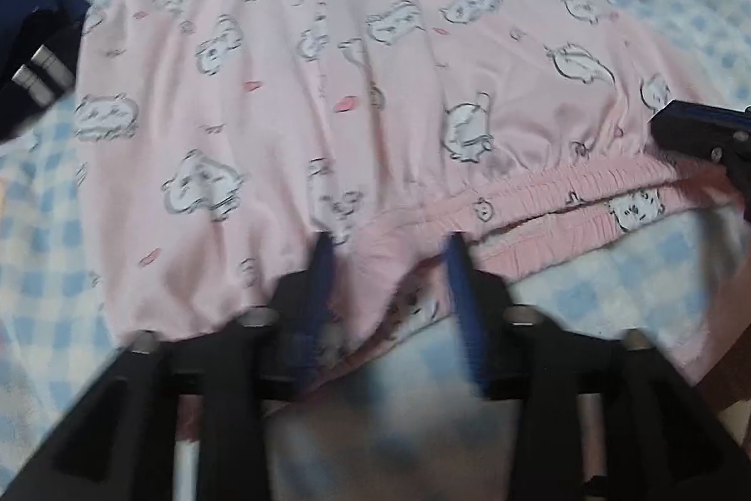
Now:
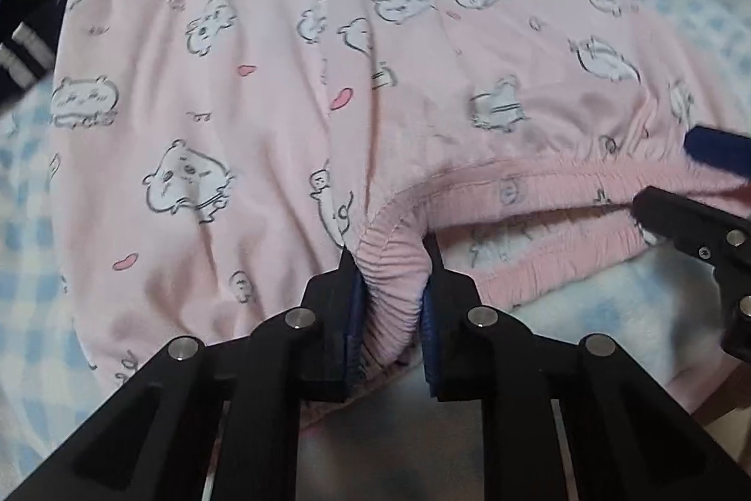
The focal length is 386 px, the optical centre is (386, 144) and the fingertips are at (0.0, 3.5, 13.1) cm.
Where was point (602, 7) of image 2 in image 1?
[580, 17]
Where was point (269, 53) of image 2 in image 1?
[273, 70]
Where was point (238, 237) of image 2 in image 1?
[248, 231]
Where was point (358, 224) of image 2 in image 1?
[350, 223]
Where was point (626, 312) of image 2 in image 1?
[602, 294]
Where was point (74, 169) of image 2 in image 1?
[101, 177]
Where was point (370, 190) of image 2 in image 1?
[362, 193]
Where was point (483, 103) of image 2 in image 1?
[464, 113]
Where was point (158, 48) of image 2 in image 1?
[171, 68]
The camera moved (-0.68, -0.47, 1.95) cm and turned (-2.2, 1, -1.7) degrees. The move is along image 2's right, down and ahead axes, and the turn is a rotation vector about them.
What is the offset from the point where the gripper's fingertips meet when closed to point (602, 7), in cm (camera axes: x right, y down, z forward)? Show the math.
Match in image 1: (580, 17)
Lens distortion: too large to triangulate
Estimated depth ≈ 19.9 cm
Right of the camera ≈ 13.3 cm
Down from the camera ≈ -8.4 cm
From the fingertips = (right, down, depth) − fingertips = (13.3, -8.4, 19.9) − (0.0, 3.5, 13.1) = (13.3, -11.9, 6.8) cm
Would the fingertips close on that exact spot? no
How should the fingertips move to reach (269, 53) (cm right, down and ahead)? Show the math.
Match in image 1: (273, 70)
Lens distortion: small
Without the rotation = (273, 70) rotated by (2.2, -1, 1.7) degrees = (267, 51)
Disparity in x = 267 − 269 = -2 px, too small to triangulate
Estimated depth ≈ 18.1 cm
Right of the camera ≈ -5.8 cm
Down from the camera ≈ -4.5 cm
From the fingertips = (right, down, depth) − fingertips = (-5.8, -4.5, 18.1) − (0.0, 3.5, 13.1) = (-5.8, -8.0, 5.0) cm
Would the fingertips close on that exact spot? no
